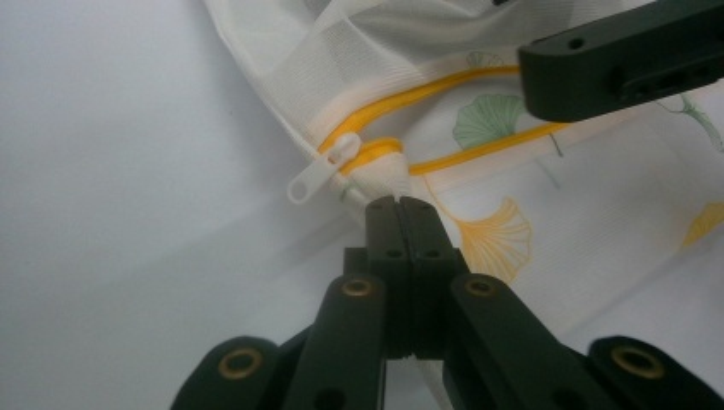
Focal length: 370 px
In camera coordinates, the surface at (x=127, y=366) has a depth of 113 millimeters.
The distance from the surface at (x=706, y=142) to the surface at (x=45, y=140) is 337 millimeters.
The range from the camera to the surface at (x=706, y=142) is 222 millimeters.
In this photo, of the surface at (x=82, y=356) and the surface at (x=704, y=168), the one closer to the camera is the surface at (x=82, y=356).
